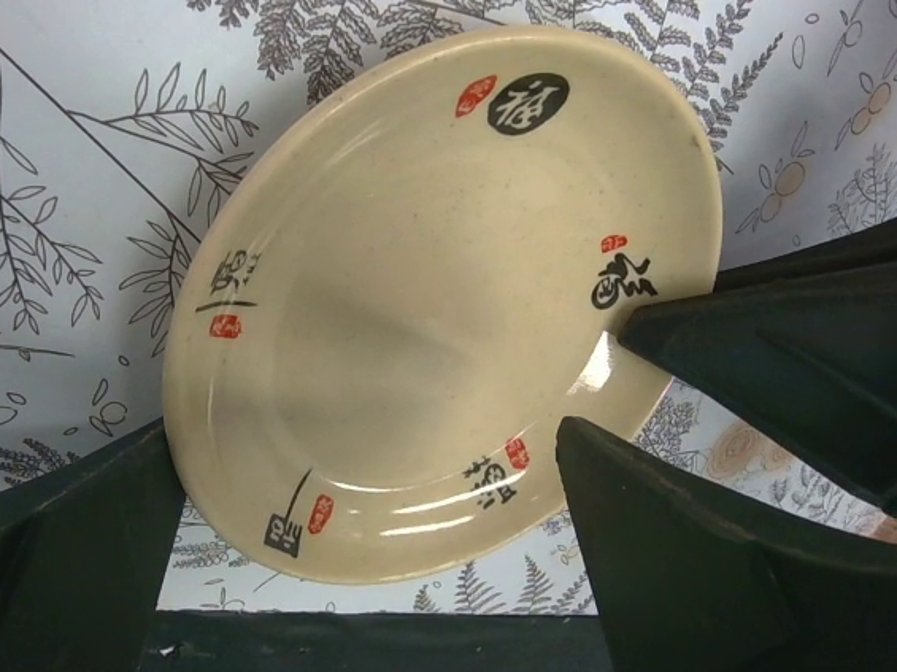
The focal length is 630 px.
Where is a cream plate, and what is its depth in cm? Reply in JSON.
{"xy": [440, 302], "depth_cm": 15.9}
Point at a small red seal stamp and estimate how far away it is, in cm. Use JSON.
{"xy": [229, 324], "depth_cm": 13.0}
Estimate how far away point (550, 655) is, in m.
0.31
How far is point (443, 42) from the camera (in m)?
0.11
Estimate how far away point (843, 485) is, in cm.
16.9
